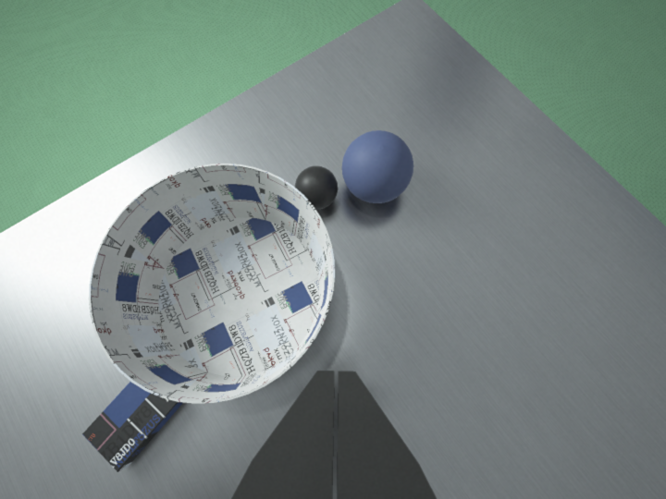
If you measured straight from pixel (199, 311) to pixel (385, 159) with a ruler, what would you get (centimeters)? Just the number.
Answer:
20.9
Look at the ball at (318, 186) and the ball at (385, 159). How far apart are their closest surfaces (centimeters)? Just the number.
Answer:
0.7
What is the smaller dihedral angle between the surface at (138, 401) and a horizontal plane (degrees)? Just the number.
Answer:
0
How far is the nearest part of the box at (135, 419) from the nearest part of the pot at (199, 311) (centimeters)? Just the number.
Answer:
2.1
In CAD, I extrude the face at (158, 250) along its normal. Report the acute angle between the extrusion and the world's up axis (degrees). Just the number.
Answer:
80
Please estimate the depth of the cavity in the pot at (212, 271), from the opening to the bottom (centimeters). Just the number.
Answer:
7.6
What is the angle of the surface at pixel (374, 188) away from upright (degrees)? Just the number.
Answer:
25
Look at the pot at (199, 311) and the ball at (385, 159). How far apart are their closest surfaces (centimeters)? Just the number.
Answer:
5.6
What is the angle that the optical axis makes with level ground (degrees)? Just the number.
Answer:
73
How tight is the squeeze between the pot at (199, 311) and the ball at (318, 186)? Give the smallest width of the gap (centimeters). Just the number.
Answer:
2.2
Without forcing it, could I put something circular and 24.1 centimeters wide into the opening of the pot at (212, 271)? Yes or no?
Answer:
no
